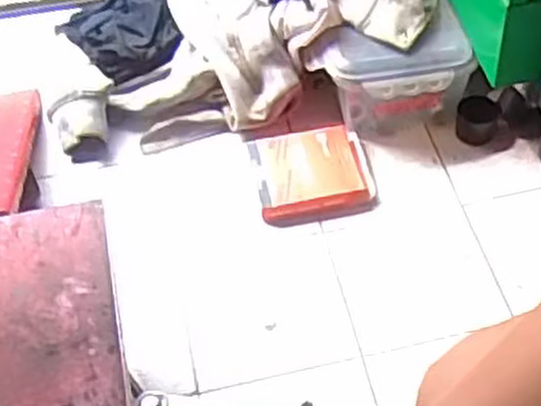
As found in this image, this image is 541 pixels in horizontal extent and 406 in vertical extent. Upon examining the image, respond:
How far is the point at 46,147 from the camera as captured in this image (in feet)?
3.763

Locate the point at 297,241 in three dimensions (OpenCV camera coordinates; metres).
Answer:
(0.037, 0.051, 1.044)

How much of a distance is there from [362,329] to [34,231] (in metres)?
0.394

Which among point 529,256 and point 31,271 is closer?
point 31,271

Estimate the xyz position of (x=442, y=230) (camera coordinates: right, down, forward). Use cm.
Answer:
(23.1, 3.7, 105.0)

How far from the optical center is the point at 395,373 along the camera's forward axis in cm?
92.0

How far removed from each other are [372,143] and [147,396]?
1.603ft

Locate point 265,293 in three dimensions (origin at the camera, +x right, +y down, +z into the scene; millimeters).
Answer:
(-4, 114, 994)

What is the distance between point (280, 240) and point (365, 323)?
16.1 cm

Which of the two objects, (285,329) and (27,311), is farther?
(285,329)

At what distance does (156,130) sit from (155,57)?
12.0cm

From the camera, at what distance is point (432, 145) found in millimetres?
1139

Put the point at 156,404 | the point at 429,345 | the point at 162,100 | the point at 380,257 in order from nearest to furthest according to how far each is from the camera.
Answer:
1. the point at 156,404
2. the point at 429,345
3. the point at 380,257
4. the point at 162,100

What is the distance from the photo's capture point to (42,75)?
1216 millimetres

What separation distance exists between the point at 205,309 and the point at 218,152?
24.9 cm

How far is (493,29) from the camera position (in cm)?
108.6

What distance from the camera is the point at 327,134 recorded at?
112.6 cm

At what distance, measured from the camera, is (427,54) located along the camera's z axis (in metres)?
1.055

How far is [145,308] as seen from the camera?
3.248ft

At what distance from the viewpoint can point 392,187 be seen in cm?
107.3

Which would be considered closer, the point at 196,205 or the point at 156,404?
the point at 156,404

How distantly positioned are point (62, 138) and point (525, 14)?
2.097 feet

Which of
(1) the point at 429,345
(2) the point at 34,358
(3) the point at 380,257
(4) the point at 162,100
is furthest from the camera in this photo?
(4) the point at 162,100
